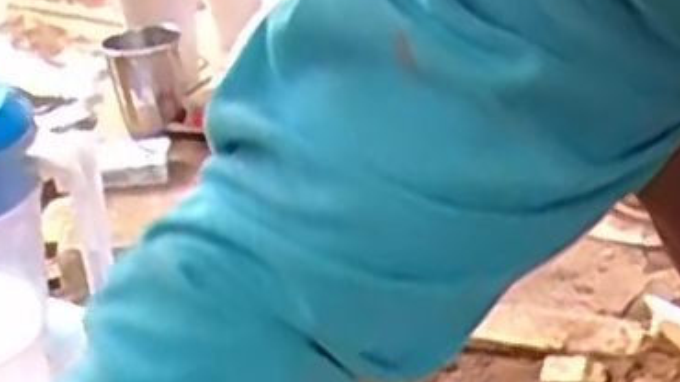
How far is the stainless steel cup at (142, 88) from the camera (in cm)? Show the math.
Edges: (142, 26), (142, 138)
Actual size ≈ 9.9 cm
Size in the image = 138 − 26 = 112 px
Focal length ≈ 1190 px
Depth = focal length × actual size ÷ size in the image = 1190 × 9.9 ÷ 112 = 105.2 cm
